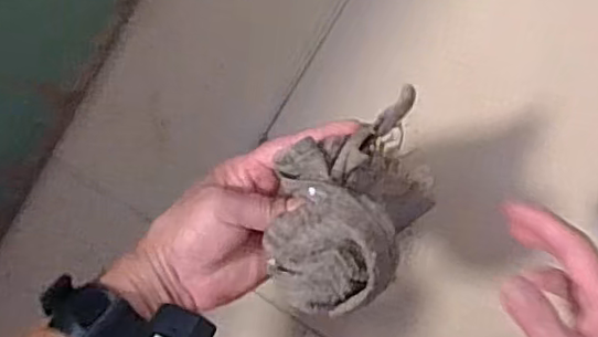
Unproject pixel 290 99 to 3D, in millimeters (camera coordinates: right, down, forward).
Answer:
(-7, -57, 603)

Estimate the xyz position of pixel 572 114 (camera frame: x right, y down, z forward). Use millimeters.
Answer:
(216, -43, 553)

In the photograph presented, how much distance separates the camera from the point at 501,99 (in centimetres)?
56.7

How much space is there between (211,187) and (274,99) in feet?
0.602

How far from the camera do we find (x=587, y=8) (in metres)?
0.563

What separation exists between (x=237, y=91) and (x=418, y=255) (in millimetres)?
204

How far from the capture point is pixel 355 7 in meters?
0.587

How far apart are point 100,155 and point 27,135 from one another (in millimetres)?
62

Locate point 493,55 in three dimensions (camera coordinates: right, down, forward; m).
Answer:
(0.158, -0.091, 0.574)

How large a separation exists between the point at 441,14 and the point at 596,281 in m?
0.280

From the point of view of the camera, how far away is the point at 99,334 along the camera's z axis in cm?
39.8

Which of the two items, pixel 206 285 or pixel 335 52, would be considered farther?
pixel 335 52

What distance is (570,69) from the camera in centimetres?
55.9

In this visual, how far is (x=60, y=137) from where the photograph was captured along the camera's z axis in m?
0.616

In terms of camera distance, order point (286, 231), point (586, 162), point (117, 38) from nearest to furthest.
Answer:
point (286, 231) → point (586, 162) → point (117, 38)

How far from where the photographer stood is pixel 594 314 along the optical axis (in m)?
0.375

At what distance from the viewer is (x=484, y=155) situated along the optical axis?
1.868 feet

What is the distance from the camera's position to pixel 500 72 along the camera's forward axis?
570 millimetres

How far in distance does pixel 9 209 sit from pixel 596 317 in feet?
1.571

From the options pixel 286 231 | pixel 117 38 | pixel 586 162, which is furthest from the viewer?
pixel 117 38

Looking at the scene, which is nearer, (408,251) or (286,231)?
(286,231)

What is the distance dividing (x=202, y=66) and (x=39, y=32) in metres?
0.131

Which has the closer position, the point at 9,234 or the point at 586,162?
the point at 586,162
